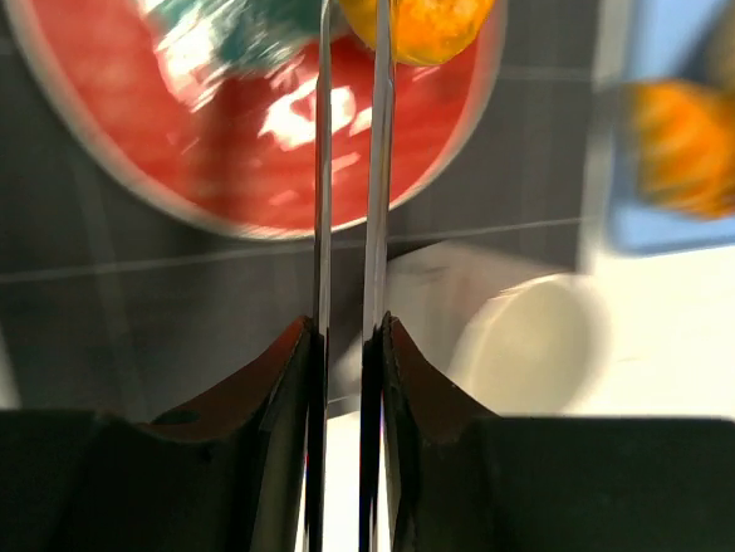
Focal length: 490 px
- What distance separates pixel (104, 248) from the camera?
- 0.237 meters
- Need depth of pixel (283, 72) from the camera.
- 0.244 meters
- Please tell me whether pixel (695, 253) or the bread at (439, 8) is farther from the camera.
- pixel (695, 253)
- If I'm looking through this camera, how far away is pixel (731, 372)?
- 0.494 meters
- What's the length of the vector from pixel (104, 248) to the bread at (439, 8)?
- 0.186 meters
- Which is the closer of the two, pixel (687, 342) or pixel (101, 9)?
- pixel (101, 9)
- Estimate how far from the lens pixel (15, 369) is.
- 0.235 meters
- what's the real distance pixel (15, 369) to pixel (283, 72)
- 0.194 meters
